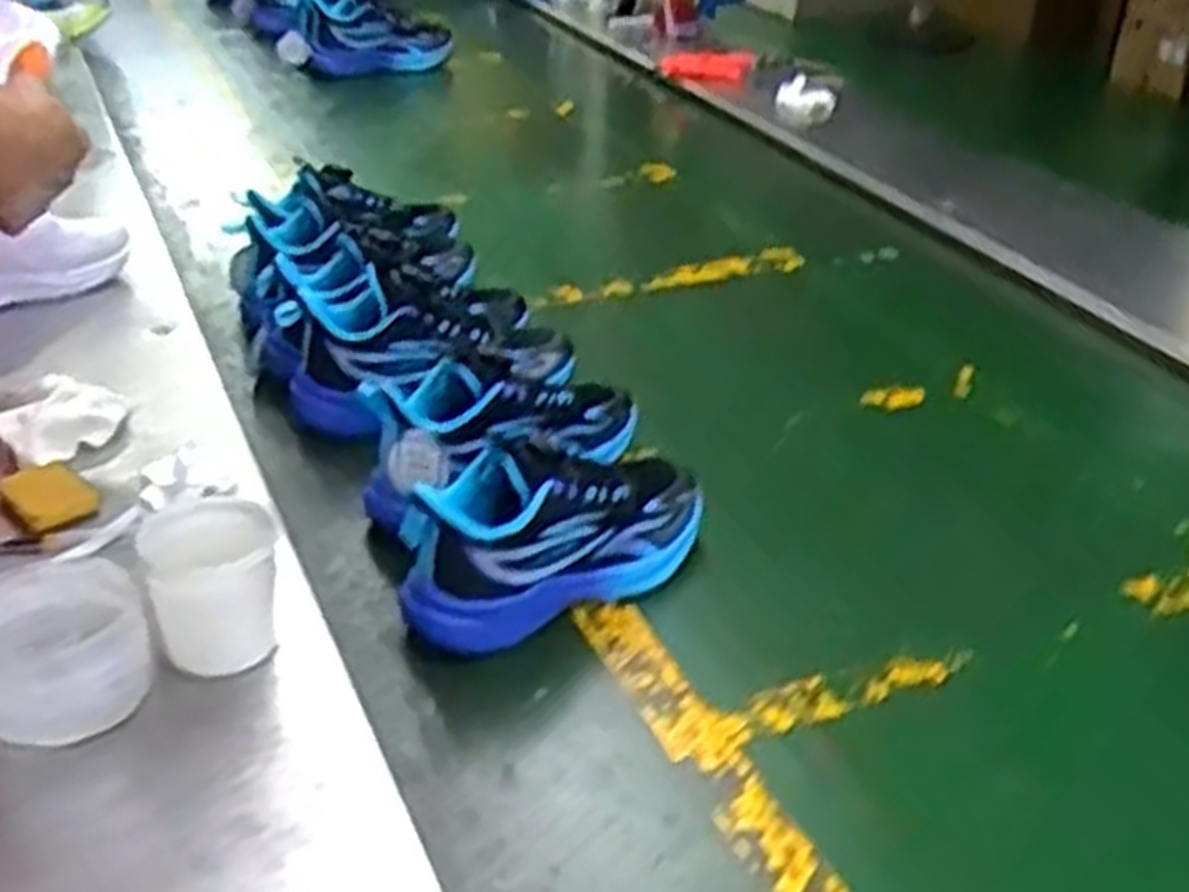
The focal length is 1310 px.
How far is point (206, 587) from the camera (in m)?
0.723
